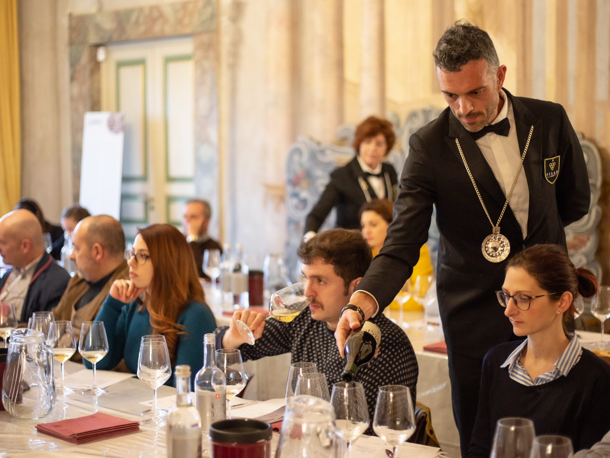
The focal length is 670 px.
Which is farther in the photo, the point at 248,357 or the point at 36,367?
the point at 248,357

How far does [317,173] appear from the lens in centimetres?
598

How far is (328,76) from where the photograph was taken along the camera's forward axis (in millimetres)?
6354

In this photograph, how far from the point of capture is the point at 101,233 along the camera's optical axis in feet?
10.5

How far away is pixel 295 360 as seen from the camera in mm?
2334

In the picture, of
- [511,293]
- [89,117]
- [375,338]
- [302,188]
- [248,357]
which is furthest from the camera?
[89,117]

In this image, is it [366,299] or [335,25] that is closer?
[366,299]

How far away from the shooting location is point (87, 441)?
169 centimetres

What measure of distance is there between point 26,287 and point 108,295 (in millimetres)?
843

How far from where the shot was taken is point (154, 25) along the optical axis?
7.42 meters

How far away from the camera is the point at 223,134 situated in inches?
281

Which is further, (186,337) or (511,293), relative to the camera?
(186,337)

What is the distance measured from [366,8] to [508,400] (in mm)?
4880

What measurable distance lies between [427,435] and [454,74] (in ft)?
3.13

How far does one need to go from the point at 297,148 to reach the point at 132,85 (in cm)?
279

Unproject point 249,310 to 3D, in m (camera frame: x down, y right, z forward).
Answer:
(0.26, -0.18, 2.14)

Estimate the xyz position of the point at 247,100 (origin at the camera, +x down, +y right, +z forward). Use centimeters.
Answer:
(-132, -60, 696)

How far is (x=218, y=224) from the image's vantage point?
7177 millimetres

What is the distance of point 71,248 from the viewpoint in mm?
4149

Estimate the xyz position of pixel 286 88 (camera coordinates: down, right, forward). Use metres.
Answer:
(-1.35, -0.18, 6.50)

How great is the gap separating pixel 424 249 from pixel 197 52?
4.23m

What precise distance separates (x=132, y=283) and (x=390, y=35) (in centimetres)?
410

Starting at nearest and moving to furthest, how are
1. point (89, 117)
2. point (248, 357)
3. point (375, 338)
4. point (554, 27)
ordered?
point (375, 338), point (248, 357), point (554, 27), point (89, 117)
